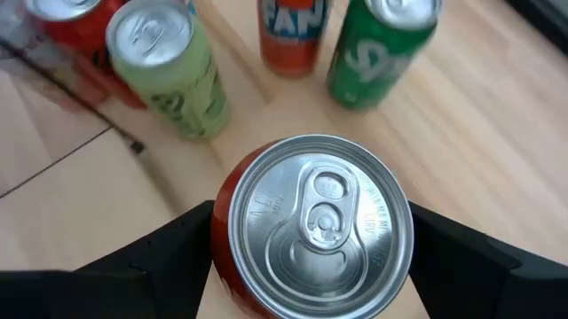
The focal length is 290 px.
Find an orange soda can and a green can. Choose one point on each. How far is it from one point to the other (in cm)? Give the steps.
Orange soda can: at (293, 19), depth: about 22.5 cm
Green can: at (389, 26), depth: about 19.0 cm
Gap in the image plane: about 6.6 cm
Depth gap = 22.5 - 19.0 = 3.5 cm
Distance = sqrt(gap in the image plane^2 + depth gap^2) = sqrt(6.6^2 + 3.5^2) = 7.5 cm
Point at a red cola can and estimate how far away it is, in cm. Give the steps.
Position in the image: (312, 230)
Opposite edges: (211, 226), (412, 226)
Span in the image = 412 - 211 = 201 px
Physical span: about 5.8 cm
Distance = focal length * physical span / span in the image = 290 * 5.8 / 201 = 8.4 cm
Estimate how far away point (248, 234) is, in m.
0.078
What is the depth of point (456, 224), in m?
0.081
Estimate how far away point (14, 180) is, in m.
0.276
